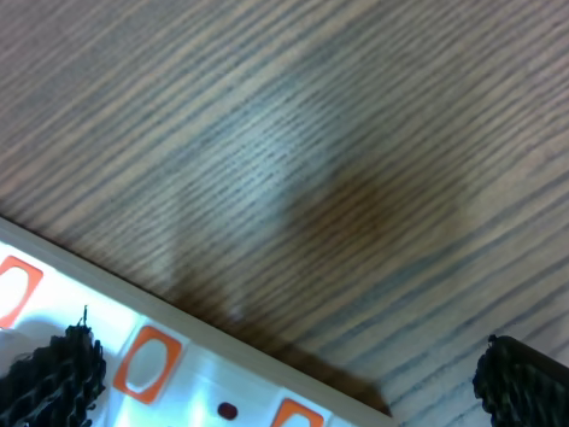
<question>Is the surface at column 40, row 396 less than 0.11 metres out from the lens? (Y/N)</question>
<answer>Y</answer>
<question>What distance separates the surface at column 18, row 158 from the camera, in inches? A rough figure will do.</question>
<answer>Approx. 6 inches</answer>
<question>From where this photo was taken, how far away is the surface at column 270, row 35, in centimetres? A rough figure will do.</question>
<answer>Approx. 14 centimetres</answer>
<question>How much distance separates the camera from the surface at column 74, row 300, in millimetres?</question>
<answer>Approx. 135 millimetres</answer>
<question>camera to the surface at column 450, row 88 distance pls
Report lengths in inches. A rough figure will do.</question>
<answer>Approx. 5 inches</answer>
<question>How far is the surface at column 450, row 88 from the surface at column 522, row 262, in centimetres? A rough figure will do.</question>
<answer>Approx. 7 centimetres</answer>
